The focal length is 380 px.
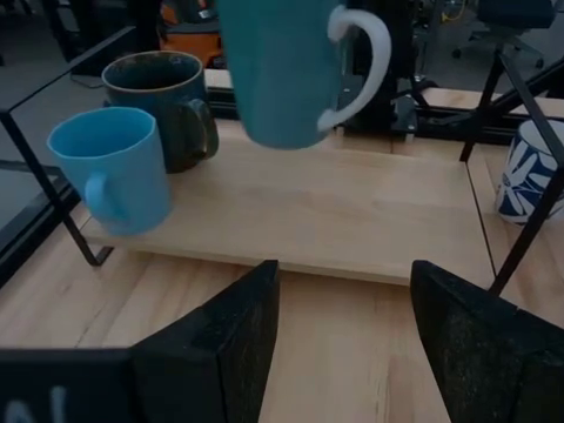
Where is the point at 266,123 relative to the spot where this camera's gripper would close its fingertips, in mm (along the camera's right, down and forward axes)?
(-31, -85, 175)

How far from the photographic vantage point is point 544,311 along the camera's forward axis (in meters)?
0.349

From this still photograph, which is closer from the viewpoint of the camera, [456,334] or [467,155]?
[456,334]

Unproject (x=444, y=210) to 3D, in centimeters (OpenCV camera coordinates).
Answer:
(17.6, -0.1, 39.6)

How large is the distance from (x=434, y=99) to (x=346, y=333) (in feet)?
1.604

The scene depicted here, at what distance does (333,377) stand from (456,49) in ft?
11.754

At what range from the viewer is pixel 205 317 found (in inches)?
2.85

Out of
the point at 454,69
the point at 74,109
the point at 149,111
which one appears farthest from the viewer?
the point at 454,69

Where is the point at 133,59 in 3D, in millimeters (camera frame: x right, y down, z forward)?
(-157, -162, 422)

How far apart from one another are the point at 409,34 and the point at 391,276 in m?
0.329

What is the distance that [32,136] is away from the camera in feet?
7.471

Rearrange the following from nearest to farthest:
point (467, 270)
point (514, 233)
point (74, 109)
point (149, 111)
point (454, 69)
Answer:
point (467, 270) → point (149, 111) → point (514, 233) → point (74, 109) → point (454, 69)

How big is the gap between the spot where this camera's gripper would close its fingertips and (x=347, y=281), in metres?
0.291

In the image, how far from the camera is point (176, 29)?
7.365 feet

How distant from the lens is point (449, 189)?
421 mm

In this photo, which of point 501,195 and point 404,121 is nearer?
point 501,195

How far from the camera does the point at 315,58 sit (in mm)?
243

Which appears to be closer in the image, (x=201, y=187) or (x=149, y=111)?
(x=149, y=111)

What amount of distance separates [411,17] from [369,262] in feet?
1.112

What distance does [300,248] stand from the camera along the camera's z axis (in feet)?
1.207

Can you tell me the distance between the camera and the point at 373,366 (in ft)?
1.057

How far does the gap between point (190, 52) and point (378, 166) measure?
211.0 centimetres

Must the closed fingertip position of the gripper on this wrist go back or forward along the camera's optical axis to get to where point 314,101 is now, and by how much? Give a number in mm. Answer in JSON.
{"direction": "forward", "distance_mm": 160}

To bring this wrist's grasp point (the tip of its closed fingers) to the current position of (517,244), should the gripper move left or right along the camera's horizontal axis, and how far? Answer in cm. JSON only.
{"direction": "right", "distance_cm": 16.4}

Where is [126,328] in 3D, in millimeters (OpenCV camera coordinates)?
(-143, 108, 364)

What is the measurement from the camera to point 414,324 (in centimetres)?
34.8

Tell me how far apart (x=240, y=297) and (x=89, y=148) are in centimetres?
34.6
